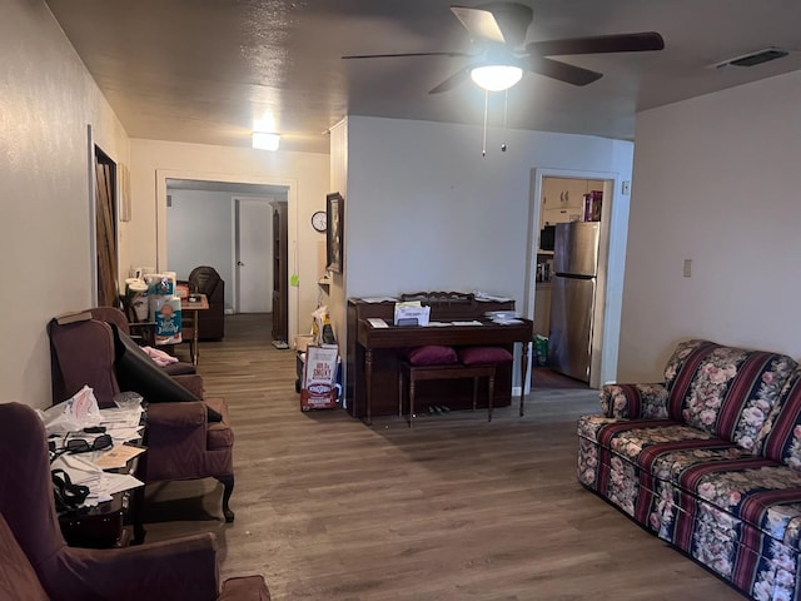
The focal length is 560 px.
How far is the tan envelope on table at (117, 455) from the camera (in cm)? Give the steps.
Endpoints: (101, 469), (140, 446)
Actual size ≈ 14.9 cm
Size in the image = √((140 - 101)² + (469 - 446)²) = 45 px
Depth = focal length × actual size / size in the image = 560 × 14.9 / 45 = 185.4 cm
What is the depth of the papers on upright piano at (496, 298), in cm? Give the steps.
Endpoints: (474, 294), (513, 301)
Actual size ≈ 34.2 cm
Size in the image = √((513 - 474)² + (301 - 294)²) = 40 px
Depth = focal length × actual size / size in the image = 560 × 34.2 / 40 = 478.8 cm
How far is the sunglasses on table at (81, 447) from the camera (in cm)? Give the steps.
Endpoints: (49, 449), (112, 438)
Actual size ≈ 21.8 cm
Size in the image = √((112 - 49)² + (449 - 438)²) = 64 px
Depth = focal length × actual size / size in the image = 560 × 21.8 / 64 = 190.8 cm
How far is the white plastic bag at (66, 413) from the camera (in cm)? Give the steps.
Endpoints: (44, 427), (97, 402)
Actual size ≈ 22.4 cm
Size in the image = √((97 - 44)² + (427 - 402)²) = 59 px
Depth = focal length × actual size / size in the image = 560 × 22.4 / 59 = 212.6 cm
